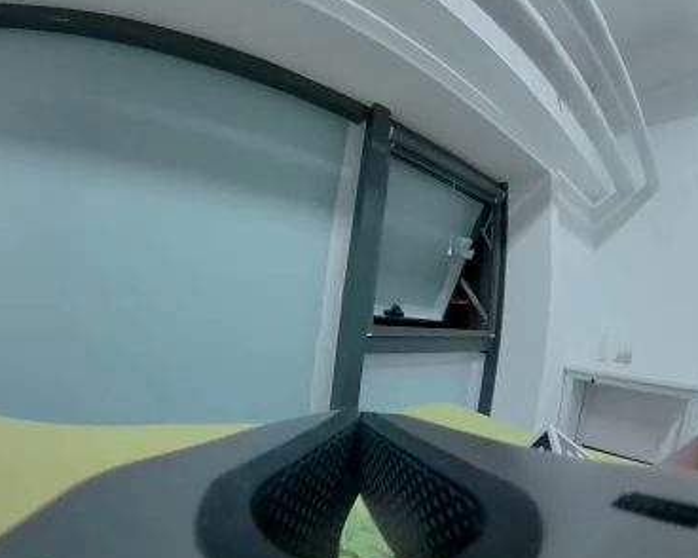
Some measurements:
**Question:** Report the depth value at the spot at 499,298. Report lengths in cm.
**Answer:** 141.6 cm

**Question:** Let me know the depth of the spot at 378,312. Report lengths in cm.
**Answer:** 134.4 cm

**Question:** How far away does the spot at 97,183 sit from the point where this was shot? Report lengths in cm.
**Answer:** 65.3 cm

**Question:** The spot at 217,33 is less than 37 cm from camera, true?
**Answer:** no

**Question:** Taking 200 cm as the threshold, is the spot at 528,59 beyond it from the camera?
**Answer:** no

